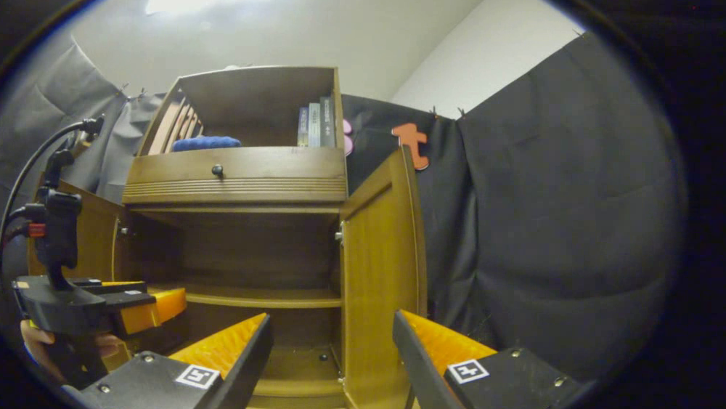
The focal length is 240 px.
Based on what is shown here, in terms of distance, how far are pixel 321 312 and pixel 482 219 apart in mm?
907

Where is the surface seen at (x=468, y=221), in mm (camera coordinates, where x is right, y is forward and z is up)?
(556, 1124, -89)

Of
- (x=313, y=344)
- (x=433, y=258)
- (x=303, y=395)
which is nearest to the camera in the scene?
(x=303, y=395)

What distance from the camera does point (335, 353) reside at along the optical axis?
1.878 feet

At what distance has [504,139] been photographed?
99.9 cm

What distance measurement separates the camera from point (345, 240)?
0.466m

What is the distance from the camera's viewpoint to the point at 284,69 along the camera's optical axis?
0.670 meters

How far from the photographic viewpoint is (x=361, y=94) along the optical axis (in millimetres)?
2461

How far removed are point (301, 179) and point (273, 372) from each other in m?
0.620

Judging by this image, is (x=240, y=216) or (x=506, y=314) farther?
(x=506, y=314)

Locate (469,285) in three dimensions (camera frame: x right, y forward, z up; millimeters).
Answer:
(547, 1008, -442)

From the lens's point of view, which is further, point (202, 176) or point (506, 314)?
point (506, 314)

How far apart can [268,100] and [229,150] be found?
1.580 feet

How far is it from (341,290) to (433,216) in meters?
0.799

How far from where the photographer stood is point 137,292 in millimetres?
181

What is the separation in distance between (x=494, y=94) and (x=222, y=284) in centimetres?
171.4

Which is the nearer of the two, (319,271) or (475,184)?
(319,271)

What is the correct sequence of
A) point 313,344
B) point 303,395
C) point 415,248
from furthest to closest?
1. point 313,344
2. point 303,395
3. point 415,248

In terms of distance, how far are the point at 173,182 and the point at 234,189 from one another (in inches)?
6.55

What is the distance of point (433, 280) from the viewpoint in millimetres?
1019

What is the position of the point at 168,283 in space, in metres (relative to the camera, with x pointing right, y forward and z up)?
(-0.600, 0.491, -0.275)

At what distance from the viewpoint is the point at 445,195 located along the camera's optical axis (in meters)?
1.172

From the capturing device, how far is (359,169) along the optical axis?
1089mm
